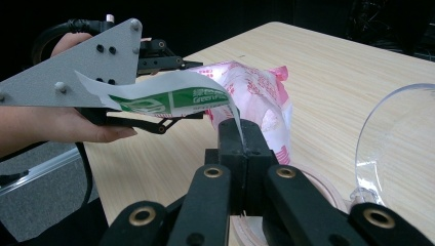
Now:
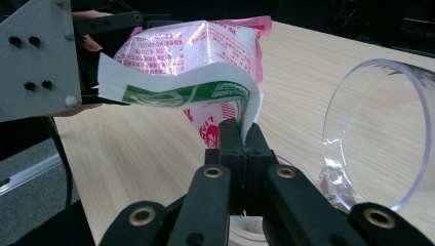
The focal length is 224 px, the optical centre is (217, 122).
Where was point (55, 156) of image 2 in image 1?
[72, 151]
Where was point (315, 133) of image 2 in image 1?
[337, 145]
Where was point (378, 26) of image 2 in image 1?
[400, 31]
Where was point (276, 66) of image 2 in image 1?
[296, 72]
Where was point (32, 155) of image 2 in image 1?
[49, 149]
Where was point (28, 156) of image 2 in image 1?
[46, 150]
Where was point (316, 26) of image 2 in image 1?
[334, 30]
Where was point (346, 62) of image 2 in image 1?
[370, 70]
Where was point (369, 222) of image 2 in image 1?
on the gripper
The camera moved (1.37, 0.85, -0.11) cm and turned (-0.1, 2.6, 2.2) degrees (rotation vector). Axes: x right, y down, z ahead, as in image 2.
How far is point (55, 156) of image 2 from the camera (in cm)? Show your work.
Match in image 1: (72, 151)
Lens distortion: small
Without the rotation = (72, 151) rotated by (0.1, -2.6, -2.2) degrees = (58, 157)
Shift in x = 58 - 55 = 3 px, too small to triangulate
Depth ~ 124.0 cm
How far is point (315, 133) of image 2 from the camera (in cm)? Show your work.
Match in image 1: (337, 145)
Lens distortion: small
Without the rotation = (337, 145) rotated by (0.1, -2.6, -2.2) degrees = (325, 140)
Shift in x = 325 - 315 = 10 px
Pixels from centre = 325 - 217 = 108 px
Depth = (focal length * move right - pixels from centre * move ahead) / shift = (224 * 1.37 - 108 * (-0.11)) / 10 = (306.88 - (-11.88)) / 10 = 318.76 / 10 = 31.9 cm
